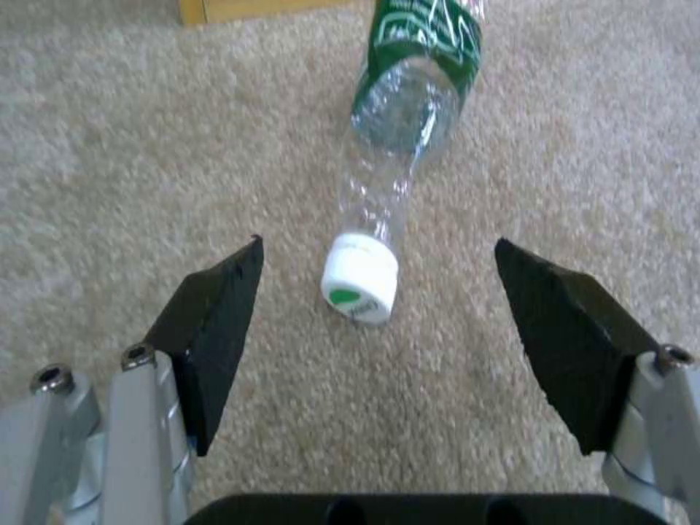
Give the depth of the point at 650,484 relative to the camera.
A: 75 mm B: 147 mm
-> A: 75 mm
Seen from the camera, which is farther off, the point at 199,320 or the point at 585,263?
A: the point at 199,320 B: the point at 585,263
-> B: the point at 585,263
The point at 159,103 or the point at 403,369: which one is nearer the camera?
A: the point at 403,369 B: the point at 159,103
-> A: the point at 403,369
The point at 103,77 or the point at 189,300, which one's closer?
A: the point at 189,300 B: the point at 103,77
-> A: the point at 189,300
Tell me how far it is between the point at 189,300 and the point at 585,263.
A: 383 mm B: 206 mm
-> B: 206 mm
